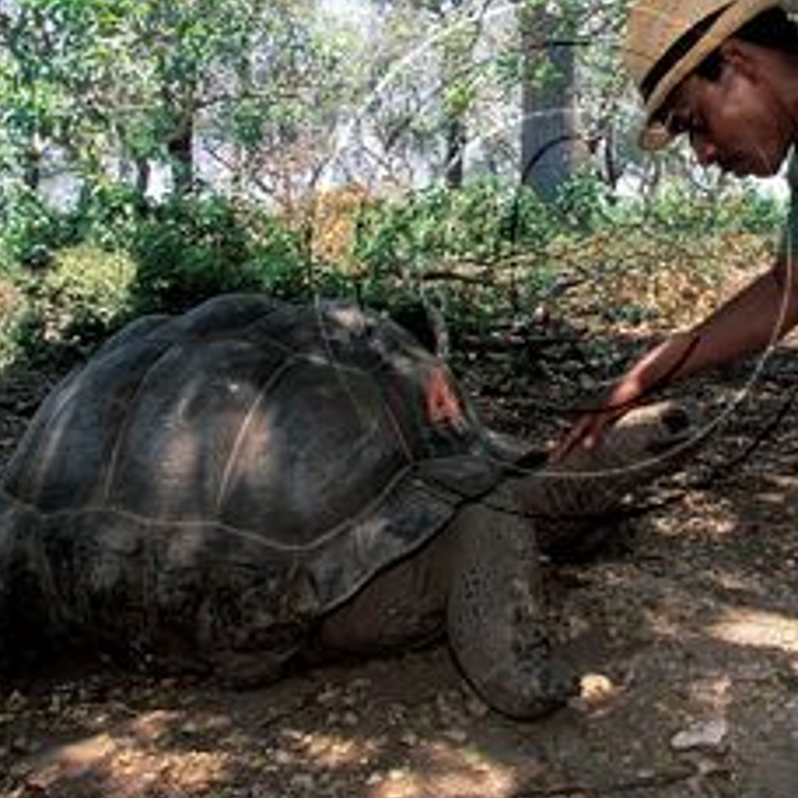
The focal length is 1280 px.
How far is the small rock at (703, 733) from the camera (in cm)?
278.5
